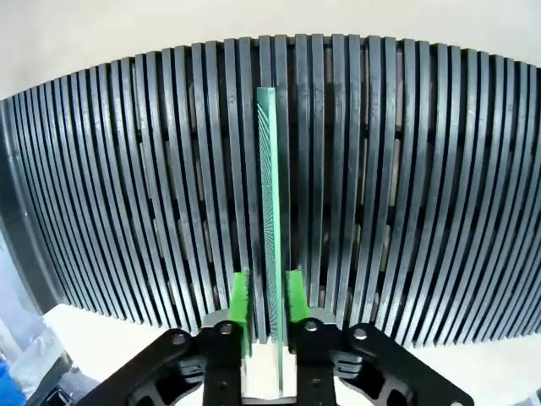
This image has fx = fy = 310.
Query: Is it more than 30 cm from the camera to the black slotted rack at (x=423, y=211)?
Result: No
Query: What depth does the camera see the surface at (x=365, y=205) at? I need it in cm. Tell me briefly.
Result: Somewhere near 14.5 cm.
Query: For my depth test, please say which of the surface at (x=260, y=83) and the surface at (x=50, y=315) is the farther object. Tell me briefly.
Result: Farther: the surface at (x=50, y=315)
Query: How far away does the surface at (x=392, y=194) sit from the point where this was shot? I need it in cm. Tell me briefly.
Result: Close to 14.4 cm.
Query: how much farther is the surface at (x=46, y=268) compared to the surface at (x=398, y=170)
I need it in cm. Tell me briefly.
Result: 6.3 cm more distance.
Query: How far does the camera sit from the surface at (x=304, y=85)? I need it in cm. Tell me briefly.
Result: Estimated at 12.9 cm.
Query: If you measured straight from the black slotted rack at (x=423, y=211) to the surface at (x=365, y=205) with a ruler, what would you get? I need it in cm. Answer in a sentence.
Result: They're about 3.2 cm apart.
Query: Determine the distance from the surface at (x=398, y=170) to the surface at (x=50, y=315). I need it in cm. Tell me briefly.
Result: Estimated: 37.0 cm.
